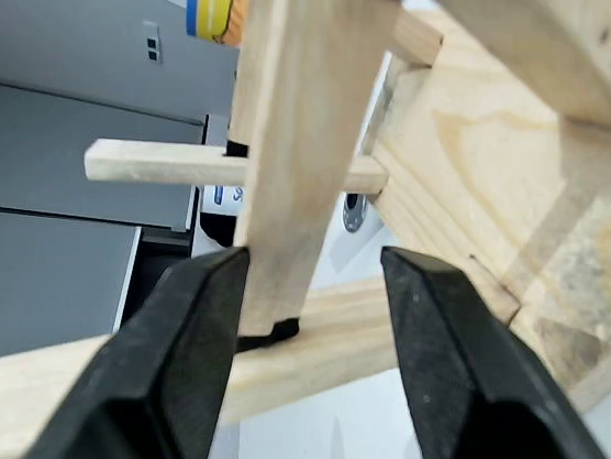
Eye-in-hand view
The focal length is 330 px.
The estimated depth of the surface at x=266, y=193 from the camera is 93 mm.
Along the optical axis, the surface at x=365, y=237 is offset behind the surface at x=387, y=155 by 67 mm.
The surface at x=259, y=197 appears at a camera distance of 94 mm.
